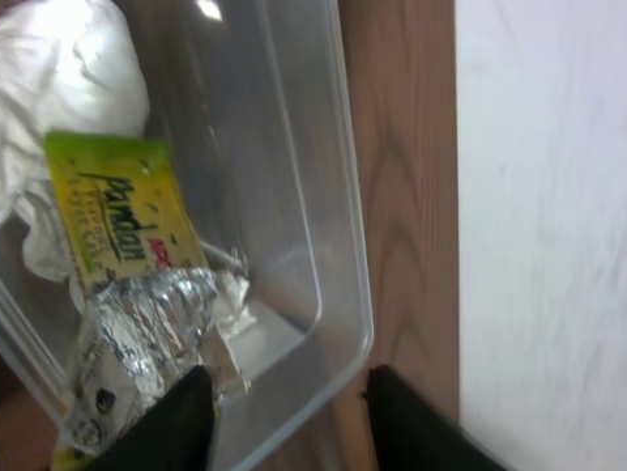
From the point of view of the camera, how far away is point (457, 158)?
42.0 cm

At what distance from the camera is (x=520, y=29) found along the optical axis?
1.062 ft

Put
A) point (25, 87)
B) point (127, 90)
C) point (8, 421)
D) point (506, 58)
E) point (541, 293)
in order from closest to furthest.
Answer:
point (25, 87) < point (127, 90) < point (8, 421) < point (506, 58) < point (541, 293)

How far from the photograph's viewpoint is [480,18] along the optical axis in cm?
34.0

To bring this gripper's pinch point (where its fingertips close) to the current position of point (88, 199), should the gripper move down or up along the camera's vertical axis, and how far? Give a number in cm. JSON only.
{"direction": "up", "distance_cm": 4.8}

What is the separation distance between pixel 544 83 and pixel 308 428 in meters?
0.34

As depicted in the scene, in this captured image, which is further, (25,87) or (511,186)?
(511,186)

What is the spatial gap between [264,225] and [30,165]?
5.73 inches

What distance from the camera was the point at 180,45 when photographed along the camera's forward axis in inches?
8.13

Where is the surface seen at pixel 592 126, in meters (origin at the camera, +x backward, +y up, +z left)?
(-0.323, 0.080, -0.204)

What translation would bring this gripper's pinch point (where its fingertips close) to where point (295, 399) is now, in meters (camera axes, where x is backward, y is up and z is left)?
(-0.111, -0.046, 0.002)

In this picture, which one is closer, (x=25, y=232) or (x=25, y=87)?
(x=25, y=87)

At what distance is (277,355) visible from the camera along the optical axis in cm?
22.8

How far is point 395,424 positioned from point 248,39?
16.7cm

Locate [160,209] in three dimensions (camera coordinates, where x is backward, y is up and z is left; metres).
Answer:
(-0.178, 0.011, 0.066)

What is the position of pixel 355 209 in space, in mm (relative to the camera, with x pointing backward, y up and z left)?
(-190, 11, -18)

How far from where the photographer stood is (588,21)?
29.3 centimetres

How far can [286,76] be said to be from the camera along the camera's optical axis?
17.5 cm

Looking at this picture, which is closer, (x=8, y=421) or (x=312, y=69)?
(x=312, y=69)

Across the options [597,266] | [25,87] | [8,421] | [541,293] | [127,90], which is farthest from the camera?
[541,293]

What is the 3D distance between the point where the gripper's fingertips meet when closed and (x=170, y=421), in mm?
34

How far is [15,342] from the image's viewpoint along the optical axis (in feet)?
0.63

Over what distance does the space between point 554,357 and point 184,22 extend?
465 mm

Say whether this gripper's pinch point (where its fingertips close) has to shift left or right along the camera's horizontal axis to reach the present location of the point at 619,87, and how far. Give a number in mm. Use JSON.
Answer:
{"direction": "right", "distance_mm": 214}

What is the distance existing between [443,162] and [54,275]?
33.7 cm

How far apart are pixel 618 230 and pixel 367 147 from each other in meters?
0.21

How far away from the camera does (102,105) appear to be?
166 mm
